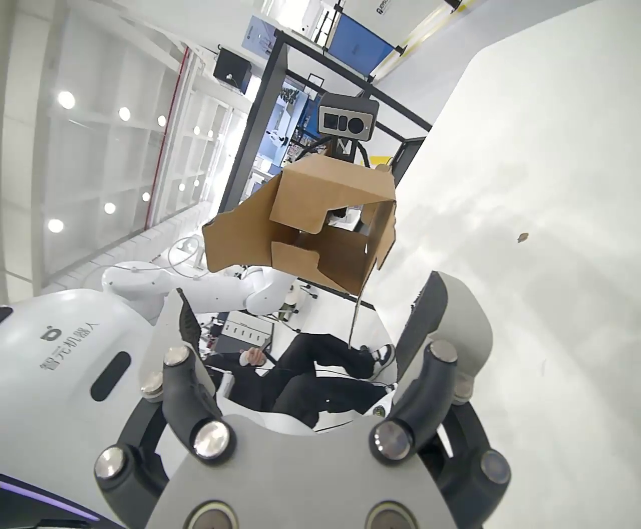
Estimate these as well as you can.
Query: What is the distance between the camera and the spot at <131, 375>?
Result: 31.1 cm
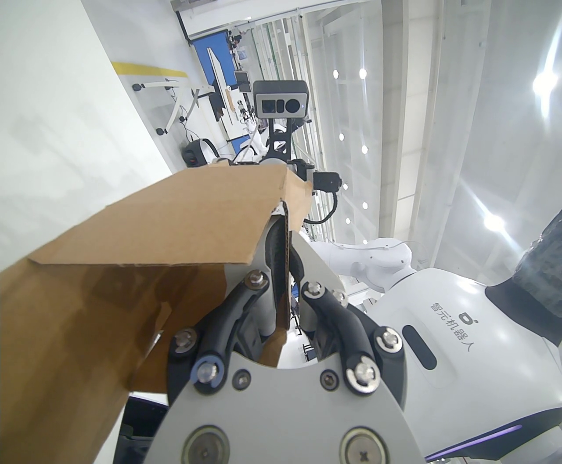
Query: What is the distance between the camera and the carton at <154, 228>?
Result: 9.0 cm
